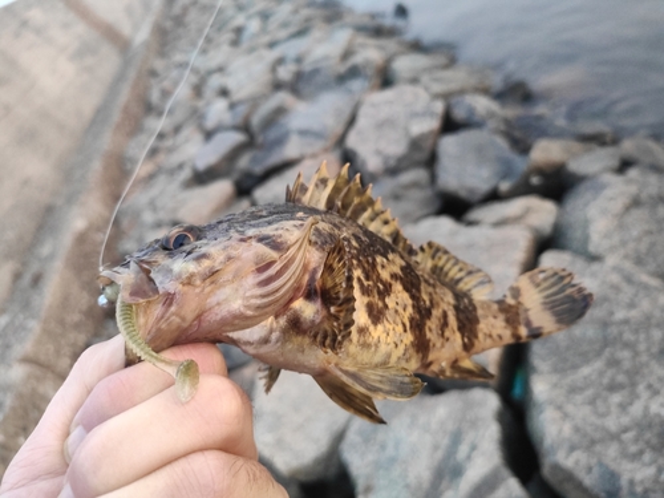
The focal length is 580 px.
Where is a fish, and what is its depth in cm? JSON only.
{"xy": [331, 295], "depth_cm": 18.8}
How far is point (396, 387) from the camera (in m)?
0.19
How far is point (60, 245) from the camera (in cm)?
27.8
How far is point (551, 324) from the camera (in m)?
0.25
